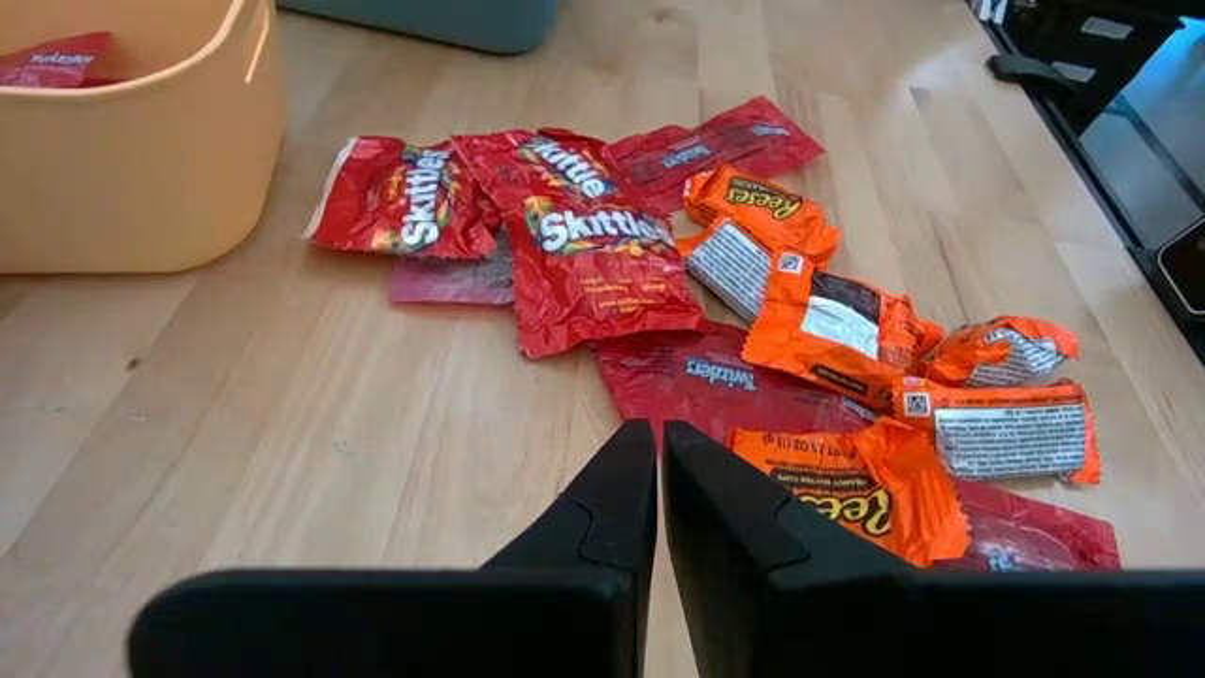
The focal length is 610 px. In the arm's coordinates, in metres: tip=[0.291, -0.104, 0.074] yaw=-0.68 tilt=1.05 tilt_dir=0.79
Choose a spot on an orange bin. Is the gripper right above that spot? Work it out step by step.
Orange bin: at (140, 157)
Going straight down, the gripper lands at: (593, 597)
Error right in the image ≈ -0.141 m
Error up in the image ≈ 0.095 m
Image right, in the arm's axes = (cos(yaw), sin(yaw)) = (cos(-0.68), sin(-0.68)) = (0.778, -0.629)
Image up, in the arm's axes = (-sin(yaw), cos(yaw)) = (0.629, 0.778)
Move = error right × image right + error up × image up = -0.141 × (0.778, -0.629) + 0.095 × (0.629, 0.778) = (-0.050, 0.163) m
New position = tip + move = (0.291, -0.104) + (-0.050, 0.163) = (0.241, 0.059) m
Length of the move = √((-0.050)² + 0.163²) = 0.170 m
Lined up (within 0.02 m)? 0.170 ≥ 0.02, so no
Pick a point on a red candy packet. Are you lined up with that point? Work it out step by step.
Red candy packet: at (599, 272)
Going straight down, the gripper lands at: (593, 597)
Error right in the image ≈ -0.003 m
Error up in the image ≈ 0.109 m
Image right, in the arm's axes = (cos(yaw), sin(yaw)) = (cos(-0.68), sin(-0.68)) = (0.778, -0.629)
Image up, in the arm's axes = (-sin(yaw), cos(yaw)) = (0.629, 0.778)
Move = error right × image right + error up × image up = -0.003 × (0.778, -0.629) + 0.109 × (0.629, 0.778) = (0.066, 0.087) m
New position = tip + move = (0.291, -0.104) + (0.066, 0.087) = (0.357, -0.017) m
Length of the move = √(0.066² + 0.087²) = 0.109 m
Lined up (within 0.02 m)? 0.109 ≥ 0.02, so no
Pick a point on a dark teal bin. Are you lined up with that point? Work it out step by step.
Dark teal bin: at (503, 27)
Going straight down, the gripper lands at: (593, 597)
Error right in the image ≈ -0.059 m
Error up in the image ≈ 0.284 m
Image right, in the arm's axes = (cos(yaw), sin(yaw)) = (cos(-0.68), sin(-0.68)) = (0.778, -0.629)
Image up, in the arm's axes = (-sin(yaw), cos(yaw)) = (0.629, 0.778)
Move = error right × image right + error up × image up = -0.059 × (0.778, -0.629) + 0.284 × (0.629, 0.778) = (0.133, 0.258) m
New position = tip + move = (0.291, -0.104) + (0.133, 0.258) = (0.424, 0.154) m
Length of the move = √(0.133² + 0.258²) = 0.290 m
Lined up (within 0.02 m)? 0.290 ≥ 0.02, so no
